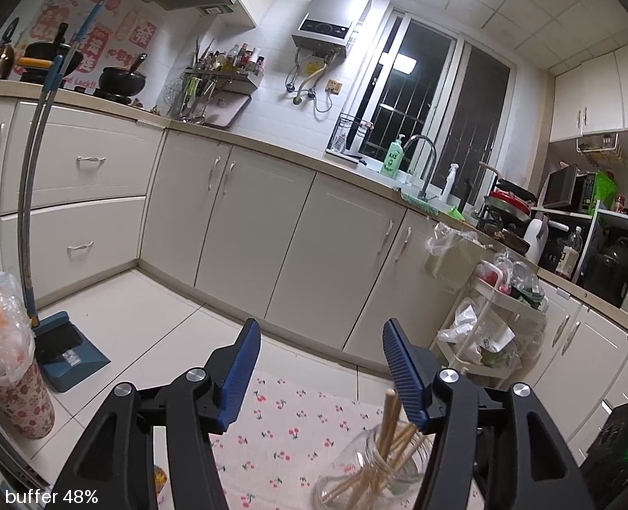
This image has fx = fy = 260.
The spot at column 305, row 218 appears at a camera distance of 101.2 centimeters.
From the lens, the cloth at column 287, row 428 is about 27.5 centimeters away.
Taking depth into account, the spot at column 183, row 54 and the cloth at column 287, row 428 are 204.1 centimeters apart.
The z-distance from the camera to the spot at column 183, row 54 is 123.6 centimeters.
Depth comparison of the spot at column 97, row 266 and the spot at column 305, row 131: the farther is the spot at column 305, row 131.
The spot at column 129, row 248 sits 106.2 centimeters from the camera.
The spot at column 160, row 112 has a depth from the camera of 132.7 centimeters.
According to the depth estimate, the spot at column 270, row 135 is 146.4 centimeters from the camera.
